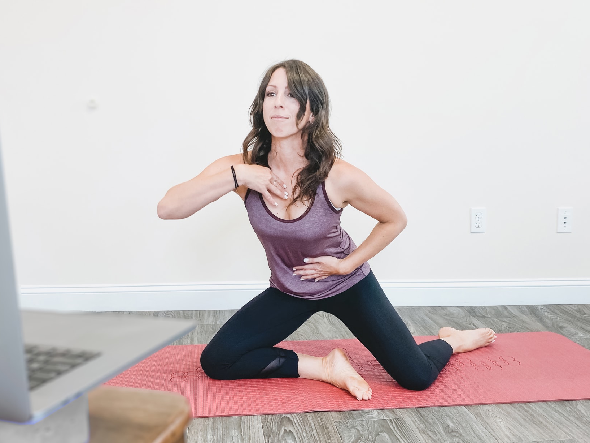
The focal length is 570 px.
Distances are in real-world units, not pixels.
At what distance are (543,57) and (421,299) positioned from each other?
125 centimetres

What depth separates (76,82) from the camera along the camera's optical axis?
8.20 ft

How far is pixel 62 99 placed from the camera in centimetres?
250

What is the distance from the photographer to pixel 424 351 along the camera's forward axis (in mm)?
1834

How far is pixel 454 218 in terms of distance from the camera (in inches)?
106

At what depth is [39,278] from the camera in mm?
2600

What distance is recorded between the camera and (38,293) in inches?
102

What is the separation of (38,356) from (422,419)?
128 cm

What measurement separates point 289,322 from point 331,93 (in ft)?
4.02

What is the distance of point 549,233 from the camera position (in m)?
2.74

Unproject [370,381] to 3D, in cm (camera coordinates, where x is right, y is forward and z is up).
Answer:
(24, 178, -50)

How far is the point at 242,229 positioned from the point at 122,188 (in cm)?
58

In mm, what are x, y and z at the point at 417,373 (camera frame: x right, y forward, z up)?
(363, 1690, -450)

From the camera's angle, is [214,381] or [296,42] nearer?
[214,381]

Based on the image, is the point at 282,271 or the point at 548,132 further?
the point at 548,132

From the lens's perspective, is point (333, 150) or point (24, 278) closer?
point (333, 150)

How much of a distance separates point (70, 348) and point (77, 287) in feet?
7.55

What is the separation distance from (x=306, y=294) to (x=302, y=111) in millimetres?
552

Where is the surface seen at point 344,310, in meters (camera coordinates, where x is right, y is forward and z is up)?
(0.15, 1.75, -0.27)

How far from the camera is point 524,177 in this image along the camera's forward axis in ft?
8.84

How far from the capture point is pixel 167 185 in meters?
2.57
